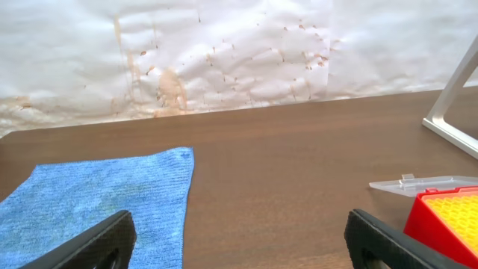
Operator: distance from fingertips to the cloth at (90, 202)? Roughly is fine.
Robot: 35 centimetres
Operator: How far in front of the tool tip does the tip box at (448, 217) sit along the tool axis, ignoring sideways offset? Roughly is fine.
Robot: 11 centimetres
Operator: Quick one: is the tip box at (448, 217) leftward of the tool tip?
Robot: no
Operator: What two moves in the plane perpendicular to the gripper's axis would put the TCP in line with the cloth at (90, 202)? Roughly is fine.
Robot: 23 centimetres left and 18 centimetres down
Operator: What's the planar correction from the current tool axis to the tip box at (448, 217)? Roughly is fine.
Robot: 20 centimetres right and 10 centimetres down
